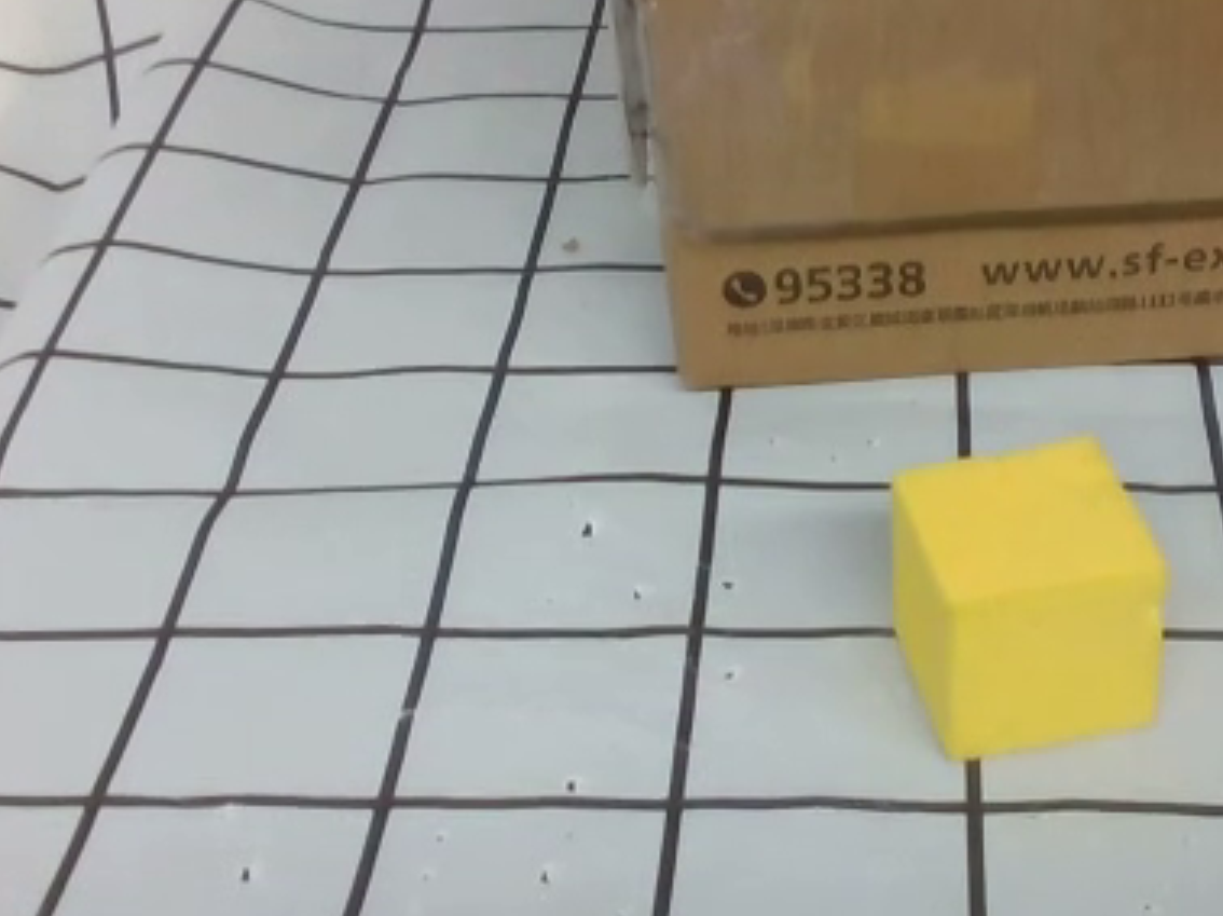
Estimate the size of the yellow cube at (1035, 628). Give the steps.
Real size ≈ 4.8 cm
Opposite edges: (1004, 454), (1057, 744)
Size in pixels = √((1057 - 1004)² + (744 - 454)²) = 295 px
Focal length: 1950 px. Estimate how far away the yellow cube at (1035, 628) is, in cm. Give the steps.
Distance = focal length · real size / size in pixels = 1950 · 4.8 / 295 = 31.7 cm
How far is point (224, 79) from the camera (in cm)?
51.8
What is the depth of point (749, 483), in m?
0.38
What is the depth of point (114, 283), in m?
0.45
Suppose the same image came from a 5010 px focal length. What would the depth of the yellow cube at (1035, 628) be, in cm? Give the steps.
Distance = focal length · real size / size in pixels = 5010 · 4.8 / 295 = 81.5 cm
